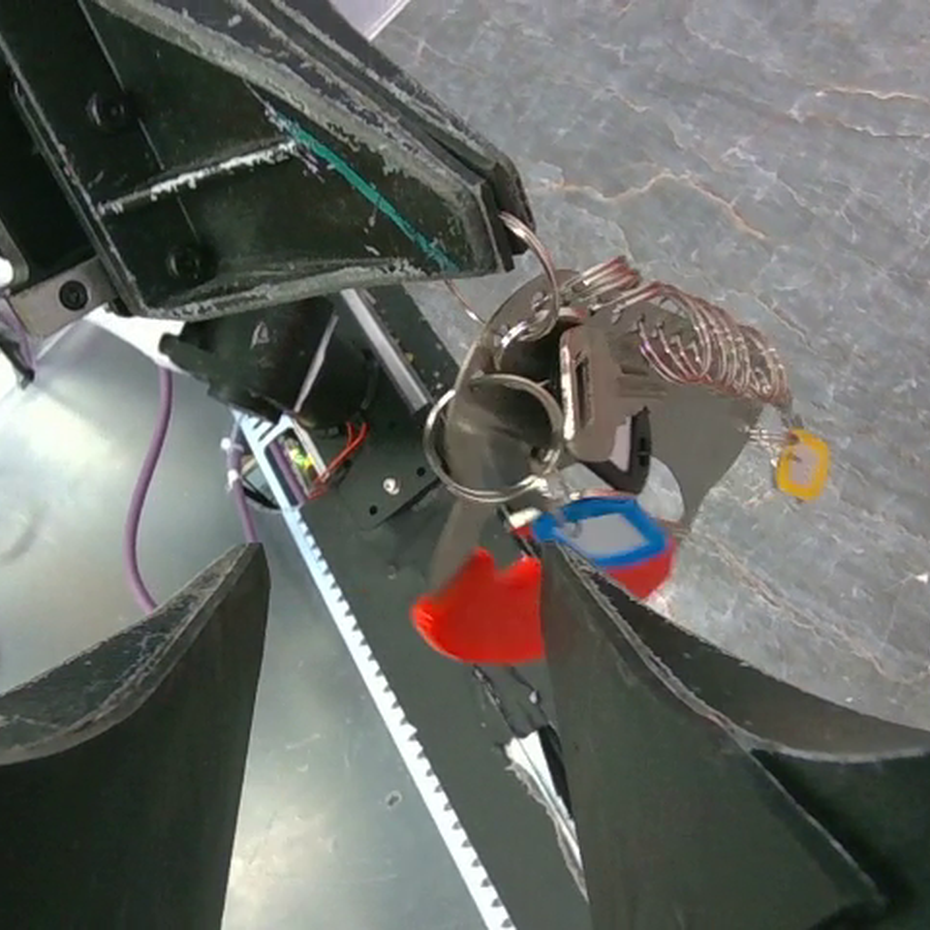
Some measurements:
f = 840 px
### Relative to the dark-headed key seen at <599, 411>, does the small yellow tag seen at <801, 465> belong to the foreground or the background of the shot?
the background

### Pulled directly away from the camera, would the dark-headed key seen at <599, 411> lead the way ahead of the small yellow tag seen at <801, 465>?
no

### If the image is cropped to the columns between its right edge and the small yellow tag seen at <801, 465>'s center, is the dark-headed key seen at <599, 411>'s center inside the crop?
no

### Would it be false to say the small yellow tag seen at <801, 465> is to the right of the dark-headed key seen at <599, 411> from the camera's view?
no

